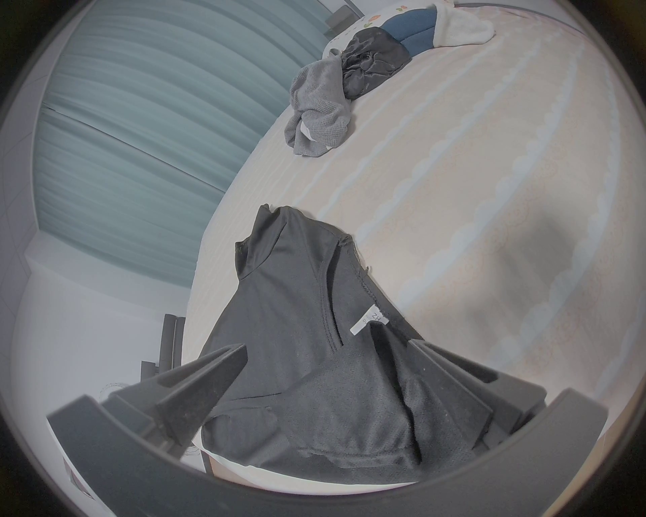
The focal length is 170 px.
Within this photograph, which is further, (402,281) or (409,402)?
(402,281)

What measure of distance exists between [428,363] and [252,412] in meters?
0.27

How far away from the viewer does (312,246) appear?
20.7 cm

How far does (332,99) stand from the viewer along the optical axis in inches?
9.61

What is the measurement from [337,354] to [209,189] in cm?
174.2

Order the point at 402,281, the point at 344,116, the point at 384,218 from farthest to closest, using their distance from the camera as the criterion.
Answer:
1. the point at 344,116
2. the point at 384,218
3. the point at 402,281

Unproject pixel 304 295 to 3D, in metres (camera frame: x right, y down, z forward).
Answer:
(-0.021, 0.043, 0.202)

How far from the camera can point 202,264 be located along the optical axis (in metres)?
0.91

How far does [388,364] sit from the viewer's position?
11.5 centimetres

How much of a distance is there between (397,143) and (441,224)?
0.418ft

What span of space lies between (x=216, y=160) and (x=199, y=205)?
47.6 cm

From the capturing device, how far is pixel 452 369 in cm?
5.2

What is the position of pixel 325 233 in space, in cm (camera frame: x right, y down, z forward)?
(0.4, -3.0, 20.5)

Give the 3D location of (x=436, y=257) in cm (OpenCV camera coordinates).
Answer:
(8.9, -0.1, 12.2)

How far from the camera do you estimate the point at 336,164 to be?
255mm

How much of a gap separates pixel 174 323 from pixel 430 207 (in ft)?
8.50

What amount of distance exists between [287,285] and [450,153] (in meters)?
0.24

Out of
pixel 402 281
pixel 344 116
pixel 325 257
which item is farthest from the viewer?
pixel 344 116

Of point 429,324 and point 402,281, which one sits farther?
point 402,281

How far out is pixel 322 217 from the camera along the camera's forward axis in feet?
0.76

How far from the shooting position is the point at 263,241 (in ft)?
1.04

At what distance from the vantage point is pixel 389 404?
10.0 cm
